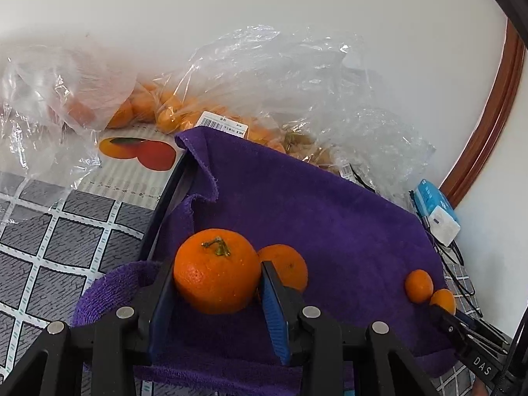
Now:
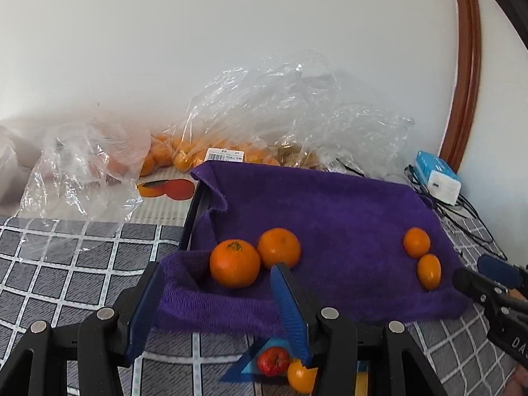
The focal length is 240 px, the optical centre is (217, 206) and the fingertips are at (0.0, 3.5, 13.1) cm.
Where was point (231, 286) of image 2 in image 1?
[205, 310]
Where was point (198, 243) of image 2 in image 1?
[168, 244]
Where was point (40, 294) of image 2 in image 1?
out of view
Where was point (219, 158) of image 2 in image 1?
[216, 127]
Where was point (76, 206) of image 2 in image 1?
[18, 155]
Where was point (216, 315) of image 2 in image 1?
[178, 357]
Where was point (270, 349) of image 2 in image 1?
out of view
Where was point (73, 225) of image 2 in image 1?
[9, 181]
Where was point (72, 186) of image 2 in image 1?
[19, 127]
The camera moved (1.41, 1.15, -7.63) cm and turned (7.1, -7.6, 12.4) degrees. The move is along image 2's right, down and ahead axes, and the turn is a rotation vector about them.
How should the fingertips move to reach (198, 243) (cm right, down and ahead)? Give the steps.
In image 1: (168, 244)
Lens distortion: small
Without the rotation = (168, 244) rotated by (-7.1, 7.6, -12.4) degrees = (212, 281)
Shift in y = 281 - 243 = 38 px
Pixels from centre = 281 - 206 = 75 px
Depth = (focal length × move down - pixels from centre × move ahead) / shift = (240 × 1.15 - 75 × (-7.63)) / 38 = (276 - (-572.25)) / 38 = 848.25 / 38 = 22.3 cm
Right of the camera = (x - centre x) × depth / focal length = (198 - 217) × 22.3 / 240 = -1.8 cm
Down from the camera = (y - centre y) × depth / focal length = (243 - 206) × 22.3 / 240 = 3.4 cm
Offset = (right, down, depth) - fingertips = (-1.8, 3.4, 22.3) - (0.0, 3.5, 13.1) = (-1.8, -0.1, 9.2) cm
Between the fingers? no
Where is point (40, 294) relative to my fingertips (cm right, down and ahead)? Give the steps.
In image 1: out of view, so can't triangulate
Depth ≈ 17.2 cm
Right of the camera ≈ -17.1 cm
Down from the camera ≈ 8.5 cm
Offset = (right, down, depth) - fingertips = (-17.1, 8.5, 17.2) - (0.0, 3.5, 13.1) = (-17.1, 5.0, 4.1) cm
Between the fingers? no
